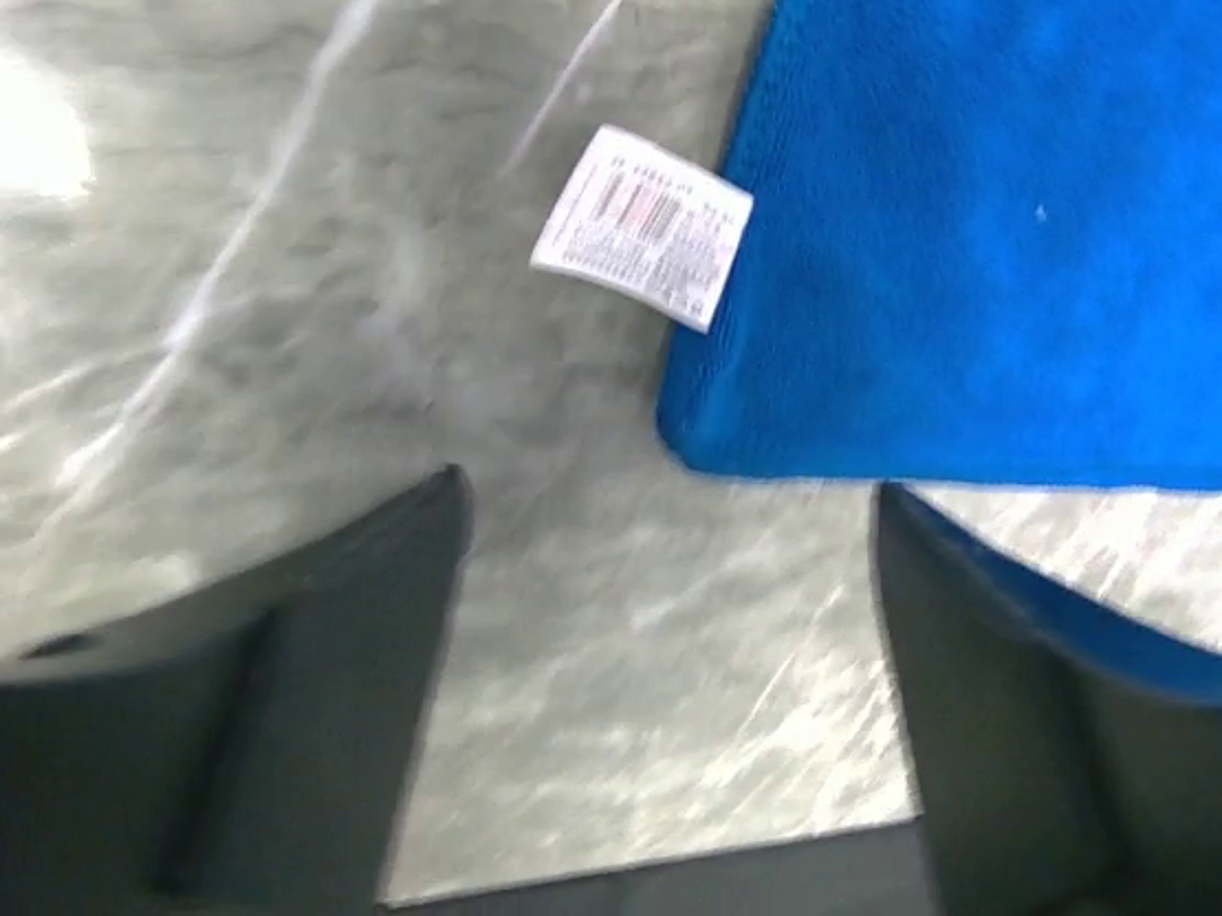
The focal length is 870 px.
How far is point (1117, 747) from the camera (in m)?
0.061
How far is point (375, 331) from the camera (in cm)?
14.6
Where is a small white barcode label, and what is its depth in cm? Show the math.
Location: (641, 225)
Endpoints: (563, 192), (731, 259)
Apparent size = sqrt((731 - 563)^2 + (259 - 192)^2) = 181 px
Actual size ≈ 3.3 cm
Depth = focal length * actual size / apparent size = 870 * 3.3 / 181 = 15.9 cm
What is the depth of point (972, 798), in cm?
9.4
